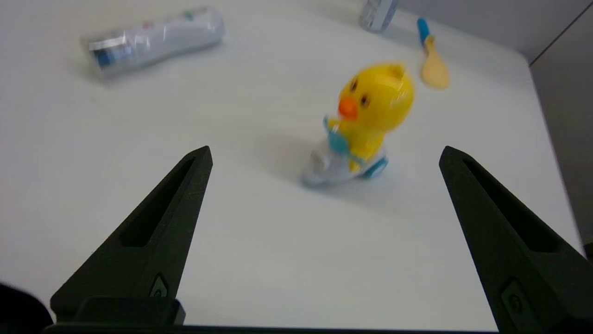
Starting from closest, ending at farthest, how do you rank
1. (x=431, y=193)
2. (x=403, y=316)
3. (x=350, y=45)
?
(x=403, y=316), (x=431, y=193), (x=350, y=45)

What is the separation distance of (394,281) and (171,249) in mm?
226

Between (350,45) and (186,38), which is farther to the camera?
(350,45)

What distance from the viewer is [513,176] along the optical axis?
36.3 cm

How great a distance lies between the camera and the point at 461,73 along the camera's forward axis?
18.55 inches

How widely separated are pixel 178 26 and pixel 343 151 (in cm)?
25.0

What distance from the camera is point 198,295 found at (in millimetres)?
228

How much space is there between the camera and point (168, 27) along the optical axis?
34.5 cm

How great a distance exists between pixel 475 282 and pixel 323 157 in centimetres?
18.2

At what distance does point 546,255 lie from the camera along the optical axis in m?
0.075

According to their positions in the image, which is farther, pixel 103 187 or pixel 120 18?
pixel 120 18

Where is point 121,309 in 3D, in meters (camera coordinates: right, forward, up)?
(-0.036, 0.060, -0.029)

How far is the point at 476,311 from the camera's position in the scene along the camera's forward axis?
25.9 centimetres

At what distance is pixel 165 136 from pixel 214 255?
0.137 meters

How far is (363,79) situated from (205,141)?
171 mm

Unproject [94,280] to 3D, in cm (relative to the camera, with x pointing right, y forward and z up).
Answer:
(-4.6, 6.7, -2.6)

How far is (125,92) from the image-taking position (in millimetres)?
327

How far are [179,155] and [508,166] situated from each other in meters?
0.387

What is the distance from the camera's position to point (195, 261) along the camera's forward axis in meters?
0.241

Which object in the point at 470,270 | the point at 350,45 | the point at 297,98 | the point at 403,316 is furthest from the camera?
the point at 350,45

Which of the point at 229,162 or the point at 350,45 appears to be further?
the point at 350,45

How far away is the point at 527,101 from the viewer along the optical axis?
1.510ft

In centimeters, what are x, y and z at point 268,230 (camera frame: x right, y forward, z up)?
(-2.6, 26.7, -5.6)
